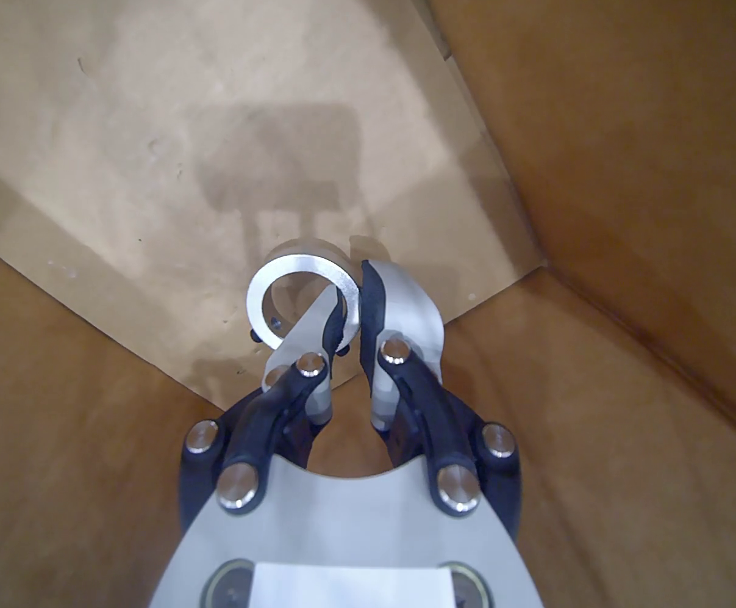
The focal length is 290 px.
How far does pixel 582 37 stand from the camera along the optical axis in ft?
0.171

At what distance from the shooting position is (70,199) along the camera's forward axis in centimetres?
11.6

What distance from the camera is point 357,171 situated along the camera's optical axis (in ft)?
0.400

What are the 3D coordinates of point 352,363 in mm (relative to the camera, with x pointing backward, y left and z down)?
(-185, 11, 37)

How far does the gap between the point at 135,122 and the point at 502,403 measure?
18.9cm

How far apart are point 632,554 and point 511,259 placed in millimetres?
121

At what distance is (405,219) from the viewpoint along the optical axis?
136 millimetres

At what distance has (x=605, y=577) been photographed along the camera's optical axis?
0.244 ft

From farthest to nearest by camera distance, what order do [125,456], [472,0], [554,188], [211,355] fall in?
1. [211,355]
2. [125,456]
3. [554,188]
4. [472,0]

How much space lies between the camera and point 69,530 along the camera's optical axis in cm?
10.4

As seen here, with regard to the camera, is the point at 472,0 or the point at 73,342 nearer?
the point at 472,0

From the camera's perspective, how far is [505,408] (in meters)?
0.123

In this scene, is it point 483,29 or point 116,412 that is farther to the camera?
point 116,412

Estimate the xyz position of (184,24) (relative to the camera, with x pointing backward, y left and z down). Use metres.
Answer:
(-0.088, 0.065, -0.098)

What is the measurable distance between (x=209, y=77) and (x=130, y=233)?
0.079 metres

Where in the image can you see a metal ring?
(260, 300)

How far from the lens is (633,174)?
2.56 inches

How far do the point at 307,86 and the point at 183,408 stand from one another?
0.186 meters
